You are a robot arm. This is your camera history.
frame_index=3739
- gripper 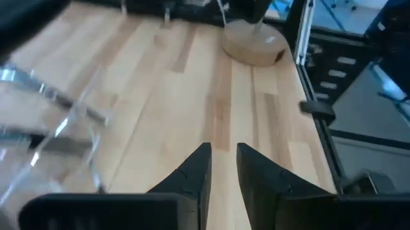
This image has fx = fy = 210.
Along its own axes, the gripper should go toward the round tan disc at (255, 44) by 9.2 cm to the right and 5.1 cm up.
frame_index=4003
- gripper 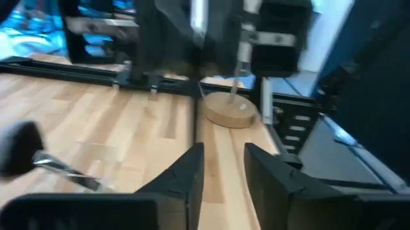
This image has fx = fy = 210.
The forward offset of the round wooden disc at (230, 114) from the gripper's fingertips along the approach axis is 40.1 cm.
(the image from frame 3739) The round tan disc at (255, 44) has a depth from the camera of 43.6 cm.
